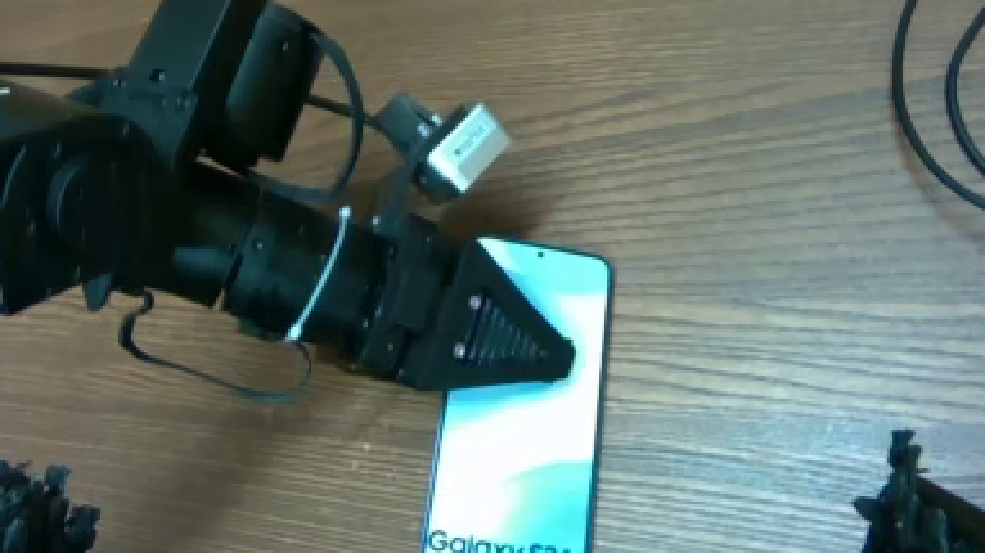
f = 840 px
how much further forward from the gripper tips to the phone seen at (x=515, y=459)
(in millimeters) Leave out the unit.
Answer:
234
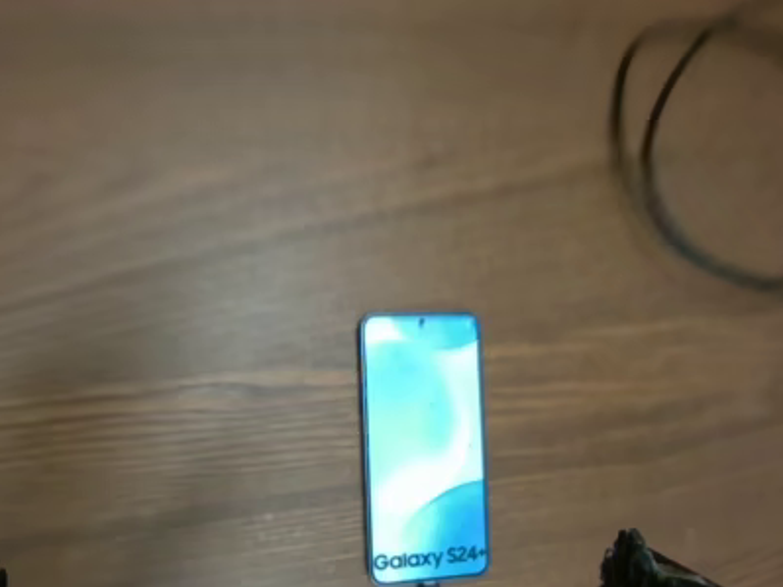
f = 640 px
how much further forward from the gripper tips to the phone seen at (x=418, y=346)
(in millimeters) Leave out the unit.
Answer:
271
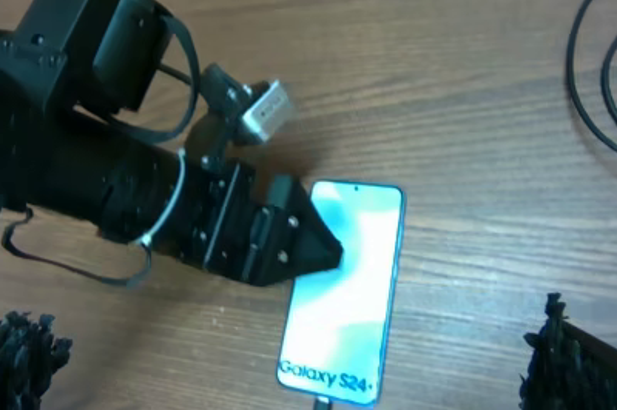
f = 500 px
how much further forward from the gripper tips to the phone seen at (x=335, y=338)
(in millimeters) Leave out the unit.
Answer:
203
